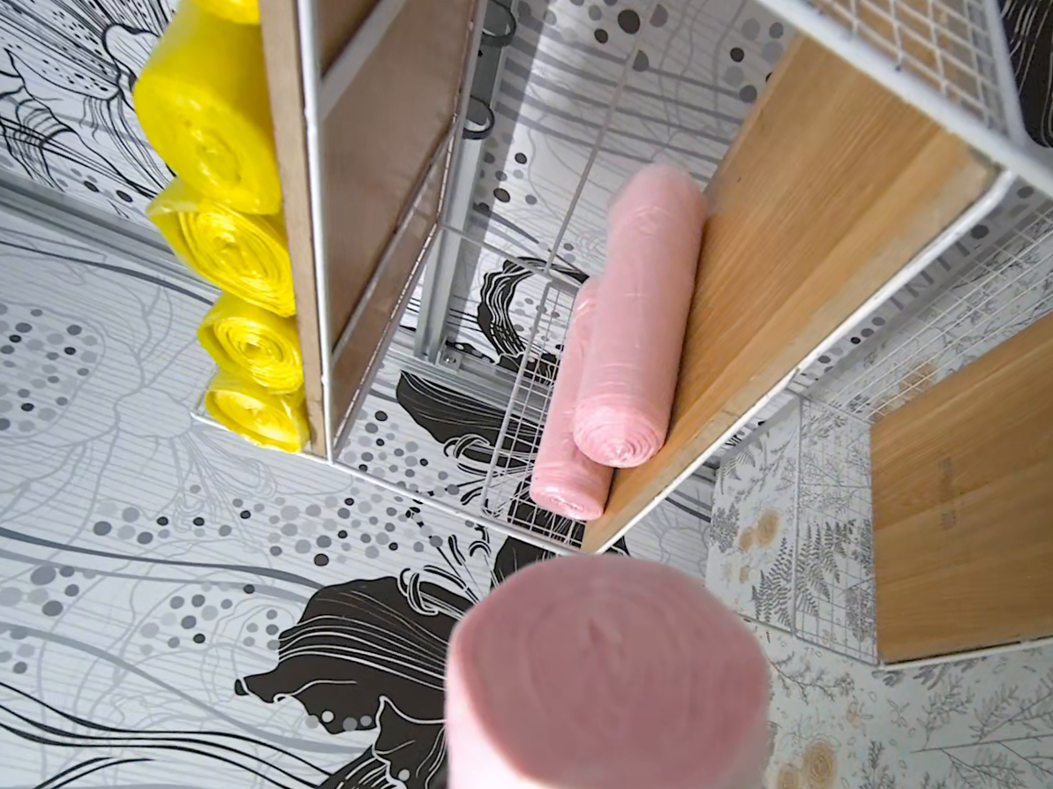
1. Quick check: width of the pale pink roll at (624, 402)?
about 4.6 cm
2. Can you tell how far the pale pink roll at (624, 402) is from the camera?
about 27.1 cm
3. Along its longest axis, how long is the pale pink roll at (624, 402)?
about 16.0 cm
